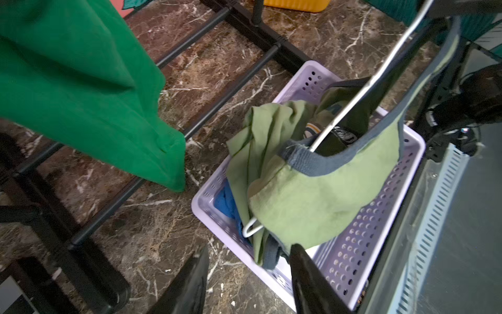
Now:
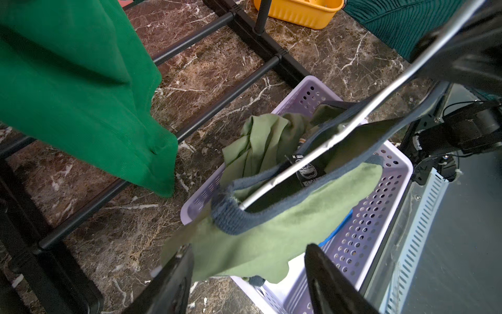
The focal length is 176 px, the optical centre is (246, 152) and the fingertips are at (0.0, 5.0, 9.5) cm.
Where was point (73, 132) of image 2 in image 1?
[85, 134]
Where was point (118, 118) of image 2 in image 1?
[127, 120]
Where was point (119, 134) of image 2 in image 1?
[128, 134]
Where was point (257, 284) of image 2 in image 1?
[270, 268]
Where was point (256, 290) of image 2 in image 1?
[269, 275]
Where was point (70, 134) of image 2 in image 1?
[83, 135]
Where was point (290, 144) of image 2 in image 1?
[292, 131]
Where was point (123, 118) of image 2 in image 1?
[131, 120]
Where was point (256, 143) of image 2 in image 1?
[259, 133]
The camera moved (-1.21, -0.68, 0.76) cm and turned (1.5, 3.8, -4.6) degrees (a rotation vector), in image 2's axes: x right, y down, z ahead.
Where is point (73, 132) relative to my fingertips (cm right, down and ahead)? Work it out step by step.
Same point in image 1: (85, 134)
Lens distortion: small
Corrected for the turn = (85, 134) rotated by (-1.5, -3.8, 4.6) degrees = (65, 123)
Parallax in y = 123 − 132 = -9 px, too small to triangulate
Depth ≈ 11.5 cm
Right of the camera = (x − centre x) × depth ÷ focal length = (73 − 246) × 11.5 ÷ 176 = -11.3 cm
Down from the camera = (y − centre y) × depth ÷ focal length = (132 − 152) × 11.5 ÷ 176 = -1.3 cm
From the fingertips = (right, down, depth) − fingertips = (-11.3, -1.3, 11.5) − (0.0, 5.0, 9.5) = (-11.3, -6.3, 2.0) cm
Would the fingertips close on that exact spot? no
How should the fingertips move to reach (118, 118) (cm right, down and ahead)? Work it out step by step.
Same point in image 1: (127, 120)
Lens distortion: small
Corrected for the turn = (127, 120) rotated by (-1.5, -3.8, 4.6) degrees = (113, 113)
Parallax in x = 113 − 118 = -5 px, too small to triangulate
Depth ≈ 17.4 cm
Right of the camera ≈ -12.6 cm
Down from the camera ≈ -3.1 cm
From the fingertips = (right, down, depth) − fingertips = (-12.6, -3.1, 17.4) − (0.0, 5.0, 9.5) = (-12.6, -8.1, 7.9) cm
Would the fingertips close on that exact spot? no
